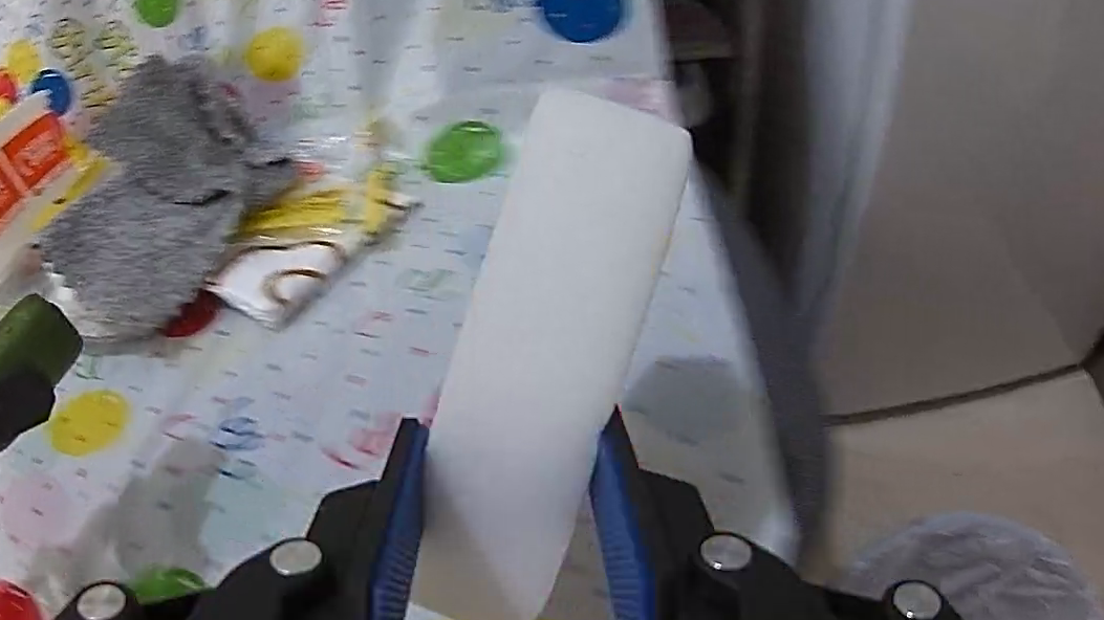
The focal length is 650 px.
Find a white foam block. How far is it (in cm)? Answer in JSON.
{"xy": [577, 251], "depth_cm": 11.3}
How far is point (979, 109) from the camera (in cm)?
39.8
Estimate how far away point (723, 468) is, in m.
0.205
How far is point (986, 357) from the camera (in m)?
0.624
